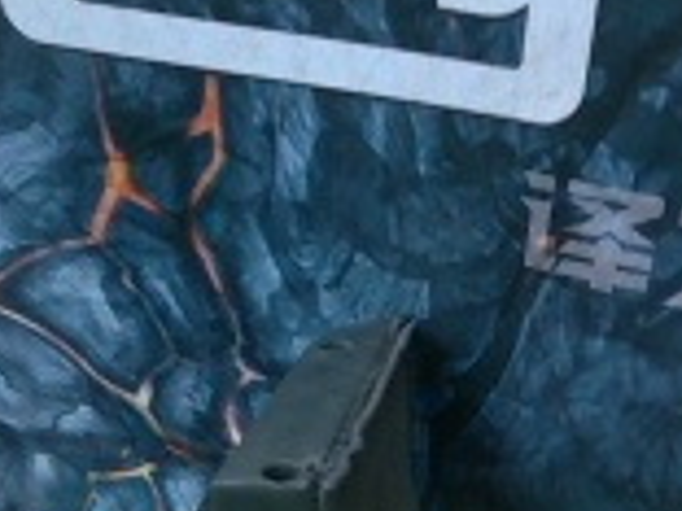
1. Does the gap between the lens and the cover located at (177,242) exceed 200 mm?
no
2. how far the spot at (566,452) from the cover located at (177,242)
The segment joining the spot at (566,452) and the cover located at (177,242) has a length of 49 mm.
3. Need depth of the spot at (159,6) from the camera.
The spot at (159,6) appears at a camera distance of 106 mm.
4. Is it the spot at (618,181) or the spot at (67,272) that's farther from the camera?
Depth comparison of the spot at (618,181) and the spot at (67,272): the farther is the spot at (67,272).
